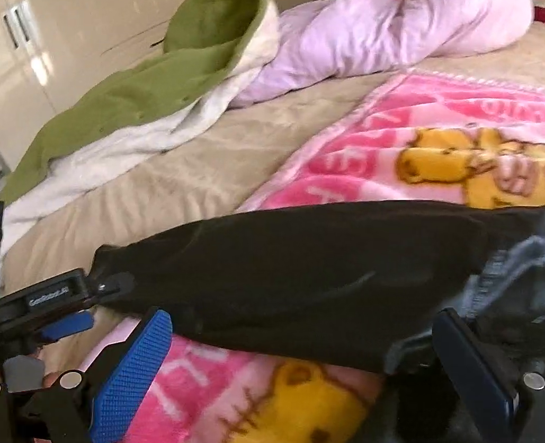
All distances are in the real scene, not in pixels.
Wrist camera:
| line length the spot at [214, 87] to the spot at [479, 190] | 0.509 meters. |
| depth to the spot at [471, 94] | 0.444 meters. |
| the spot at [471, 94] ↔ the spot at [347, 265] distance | 0.414 meters. |
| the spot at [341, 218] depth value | 0.303 meters. |
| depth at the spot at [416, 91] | 0.506 meters. |
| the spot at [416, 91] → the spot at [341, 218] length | 0.359 meters. |
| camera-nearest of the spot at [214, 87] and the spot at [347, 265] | The spot at [347, 265]. |
